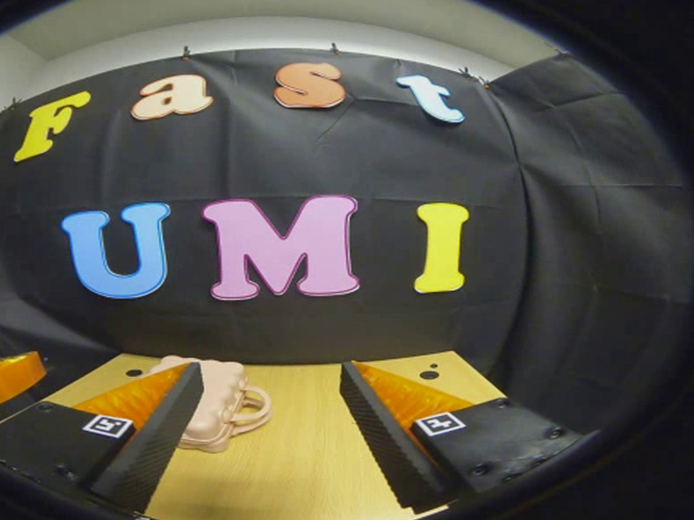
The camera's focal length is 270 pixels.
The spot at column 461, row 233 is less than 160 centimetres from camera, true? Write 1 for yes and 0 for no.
1
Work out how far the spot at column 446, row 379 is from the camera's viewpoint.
Around 70.9 centimetres
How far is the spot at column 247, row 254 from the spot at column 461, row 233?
Around 60.4 centimetres
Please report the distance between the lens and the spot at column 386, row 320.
Around 74.2 centimetres
